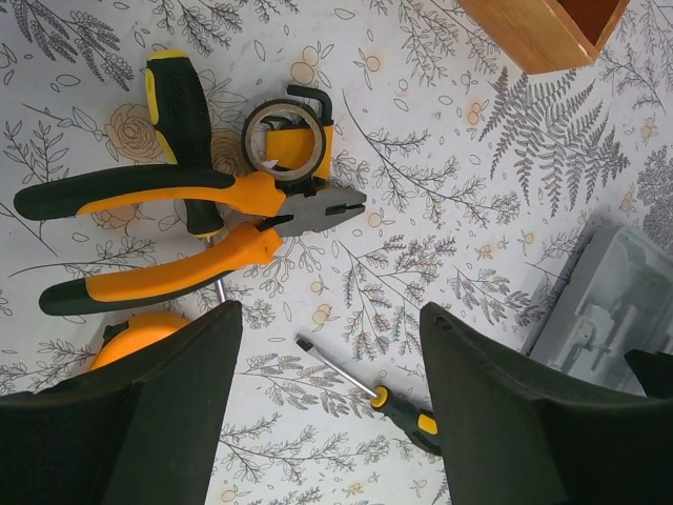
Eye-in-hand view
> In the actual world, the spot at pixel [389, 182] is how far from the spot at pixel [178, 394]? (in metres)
0.191 metres
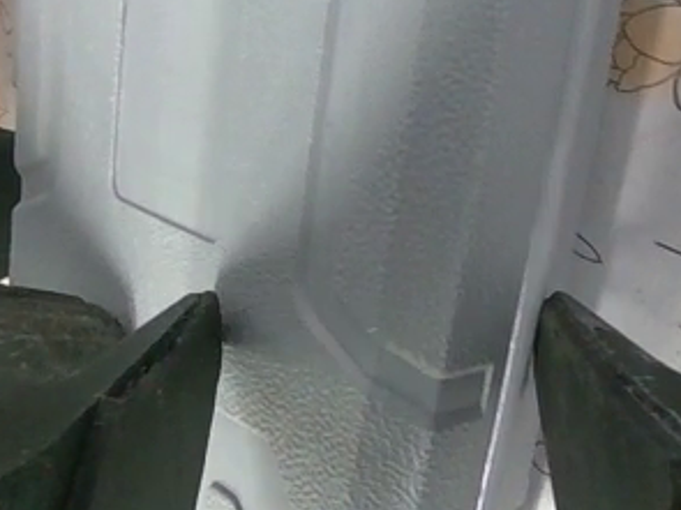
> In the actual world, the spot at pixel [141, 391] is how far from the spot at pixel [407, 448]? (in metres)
0.048 metres
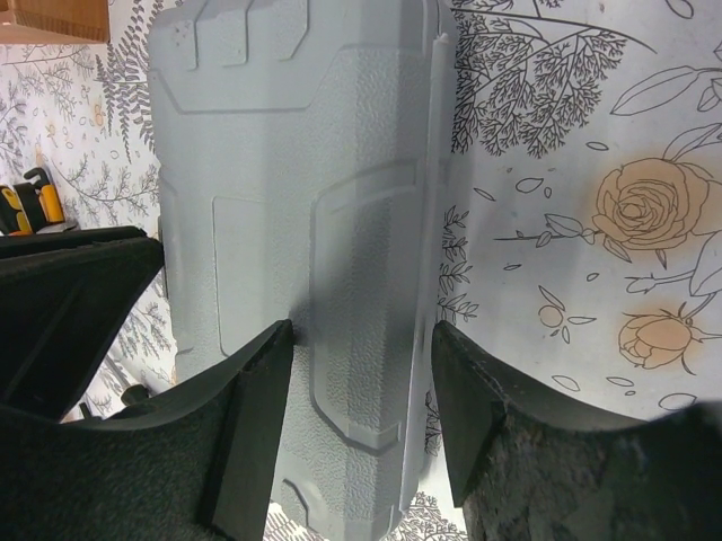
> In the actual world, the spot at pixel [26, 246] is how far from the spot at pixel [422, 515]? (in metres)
0.195 metres
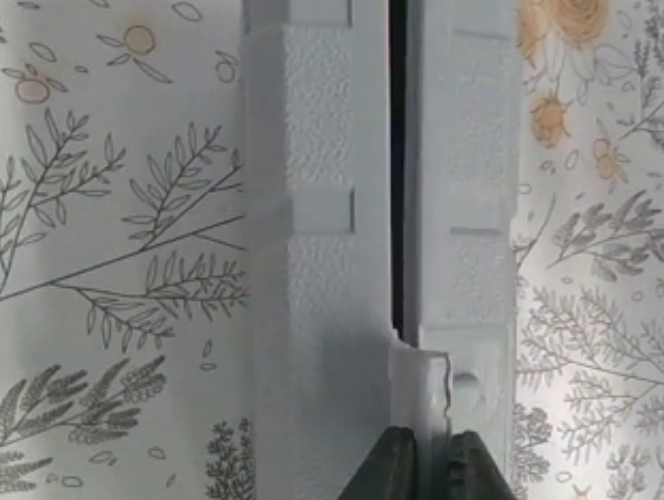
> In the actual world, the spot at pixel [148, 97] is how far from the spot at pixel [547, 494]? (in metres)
0.219 metres
